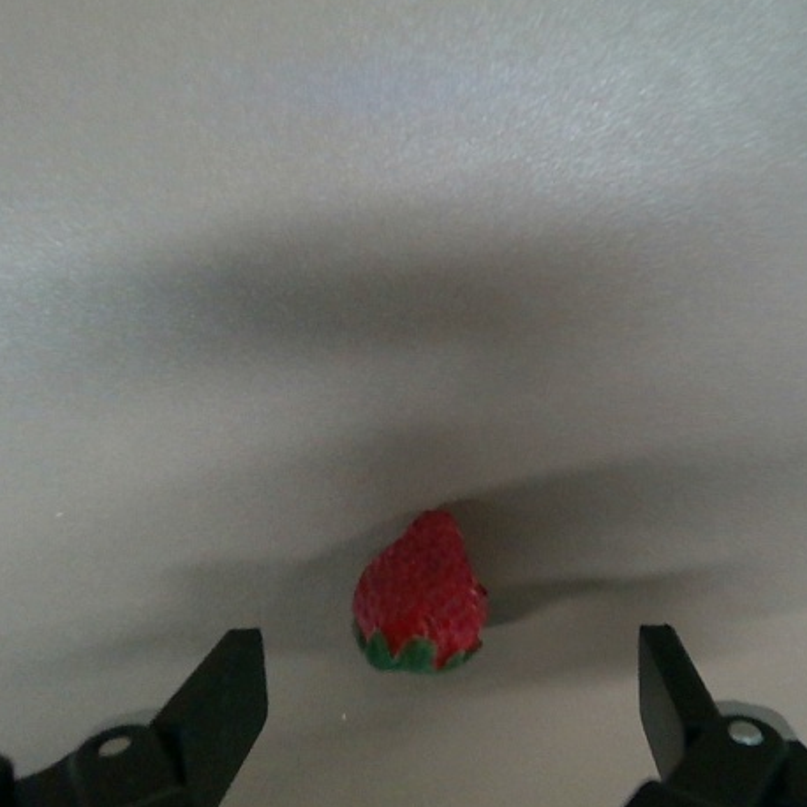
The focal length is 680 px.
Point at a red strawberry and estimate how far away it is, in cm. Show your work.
Position in the image: (420, 610)
Endpoints: (392, 545), (444, 669)
Span in the image = √((444 - 392)² + (669 - 545)²) = 134 px
True span ≈ 3.2 cm
Depth = focal length · true span / span in the image = 680 · 3.2 / 134 = 16.2 cm
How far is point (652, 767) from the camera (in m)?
0.191
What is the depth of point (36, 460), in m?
0.165
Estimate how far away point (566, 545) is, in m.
0.171
